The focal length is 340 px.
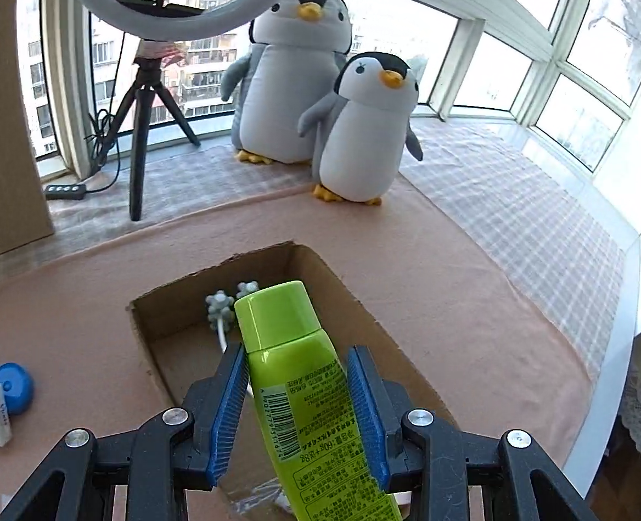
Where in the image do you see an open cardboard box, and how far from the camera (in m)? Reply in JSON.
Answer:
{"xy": [340, 284], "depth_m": 0.286}

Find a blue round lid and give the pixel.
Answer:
(13, 388)

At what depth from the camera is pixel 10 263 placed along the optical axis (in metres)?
0.270

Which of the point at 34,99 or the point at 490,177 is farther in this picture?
the point at 490,177

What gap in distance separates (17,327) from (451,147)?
86.3cm

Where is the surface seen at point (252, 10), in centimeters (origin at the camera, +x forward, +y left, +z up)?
(25.2, 6.0, 23.7)

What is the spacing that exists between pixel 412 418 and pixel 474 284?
0.392 meters

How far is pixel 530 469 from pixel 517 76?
1.507m

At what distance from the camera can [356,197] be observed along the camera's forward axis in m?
0.456

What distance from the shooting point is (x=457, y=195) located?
580mm

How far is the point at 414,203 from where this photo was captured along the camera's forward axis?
1.692 ft

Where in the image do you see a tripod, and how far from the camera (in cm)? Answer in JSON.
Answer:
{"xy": [142, 108], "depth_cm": 32.2}

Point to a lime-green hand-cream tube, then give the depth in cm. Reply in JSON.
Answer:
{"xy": [296, 416], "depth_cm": 10.5}

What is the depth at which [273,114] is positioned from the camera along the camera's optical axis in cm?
43.6

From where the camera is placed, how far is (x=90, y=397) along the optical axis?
21.9cm

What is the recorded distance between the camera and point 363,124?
0.385m

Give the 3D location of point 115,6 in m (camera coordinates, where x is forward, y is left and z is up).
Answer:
(0.225, 0.204, 0.264)

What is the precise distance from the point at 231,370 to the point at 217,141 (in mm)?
492

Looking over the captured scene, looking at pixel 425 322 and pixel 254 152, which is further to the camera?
pixel 254 152

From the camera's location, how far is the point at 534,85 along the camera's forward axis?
3.617 ft

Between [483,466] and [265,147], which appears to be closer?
[483,466]
